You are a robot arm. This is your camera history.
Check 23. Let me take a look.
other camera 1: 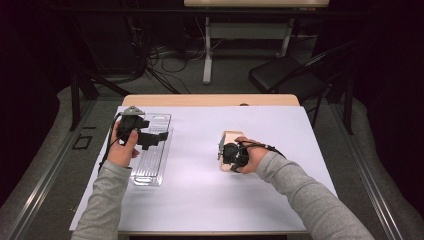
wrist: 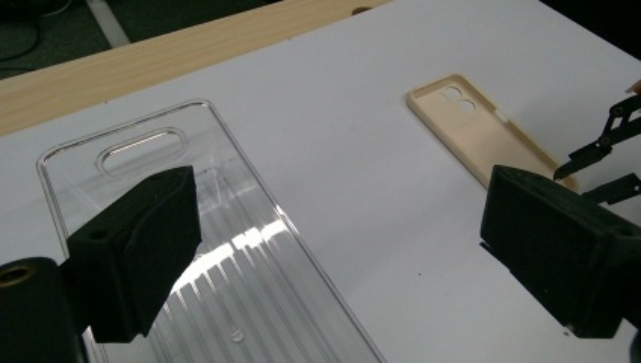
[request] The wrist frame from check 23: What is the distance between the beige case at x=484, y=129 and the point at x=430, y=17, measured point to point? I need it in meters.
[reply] About 0.19 meters.
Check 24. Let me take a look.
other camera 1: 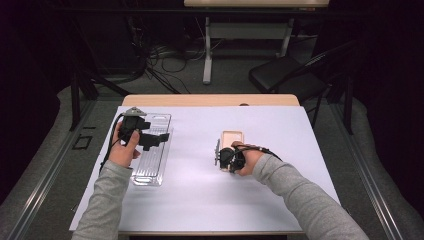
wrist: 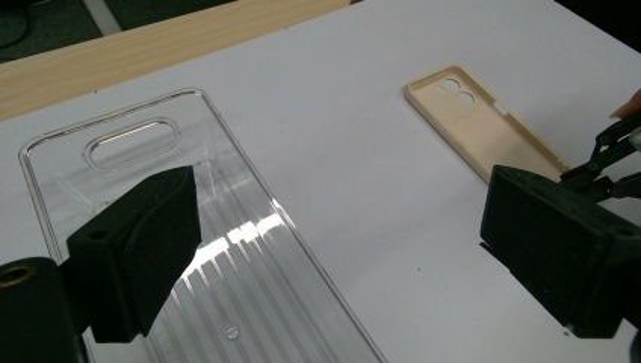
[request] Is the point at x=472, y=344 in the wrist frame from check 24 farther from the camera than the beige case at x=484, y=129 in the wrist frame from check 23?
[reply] No.
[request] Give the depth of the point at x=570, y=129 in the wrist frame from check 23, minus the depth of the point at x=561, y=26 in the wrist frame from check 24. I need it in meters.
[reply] -0.09 meters.
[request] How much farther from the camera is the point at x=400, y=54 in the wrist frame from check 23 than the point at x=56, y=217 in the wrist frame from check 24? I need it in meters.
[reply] 0.16 meters.
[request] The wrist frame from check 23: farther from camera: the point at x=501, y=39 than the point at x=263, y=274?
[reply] Yes.
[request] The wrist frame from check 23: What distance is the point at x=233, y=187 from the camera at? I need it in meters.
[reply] About 0.26 meters.
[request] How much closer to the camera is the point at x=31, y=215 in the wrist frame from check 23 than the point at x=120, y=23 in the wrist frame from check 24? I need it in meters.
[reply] 1.01 meters.
